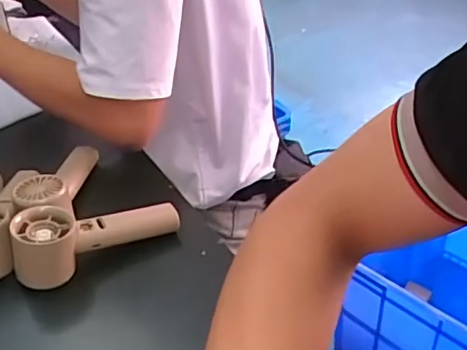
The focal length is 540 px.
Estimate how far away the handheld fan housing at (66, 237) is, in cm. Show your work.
Opposite edges: (12, 247), (179, 228)
Physical size ≈ 16.5 cm
Size in the image = √((179 − 12)² + (247 − 228)²) = 168 px
Depth = focal length × physical size ÷ size in the image = 540 × 16.5 ÷ 168 = 53.0 cm
